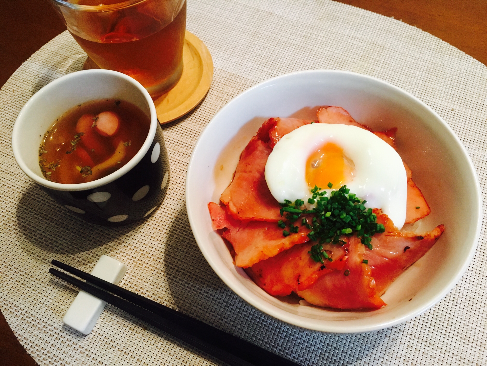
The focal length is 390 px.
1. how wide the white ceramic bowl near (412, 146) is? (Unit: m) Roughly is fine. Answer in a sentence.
The real width of the white ceramic bowl near (412, 146) is roughly 0.16 m.
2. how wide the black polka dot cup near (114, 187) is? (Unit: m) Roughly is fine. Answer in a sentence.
The real width of the black polka dot cup near (114, 187) is roughly 0.08 m.
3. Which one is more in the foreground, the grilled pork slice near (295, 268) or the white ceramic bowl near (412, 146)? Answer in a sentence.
The nearer to the camera, of the grilled pork slice near (295, 268) and the white ceramic bowl near (412, 146), is the grilled pork slice.
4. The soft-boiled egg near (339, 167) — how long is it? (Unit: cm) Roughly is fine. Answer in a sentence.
End to end, the soft-boiled egg near (339, 167) spans about 8 cm.
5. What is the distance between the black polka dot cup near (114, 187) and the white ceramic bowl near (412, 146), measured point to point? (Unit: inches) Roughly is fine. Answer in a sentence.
The vector from the black polka dot cup near (114, 187) to the white ceramic bowl near (412, 146) has a length of 7 in.
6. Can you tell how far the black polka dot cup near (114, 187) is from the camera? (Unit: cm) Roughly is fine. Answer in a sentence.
In this image, the depth of the black polka dot cup near (114, 187) is roughly 21 cm.
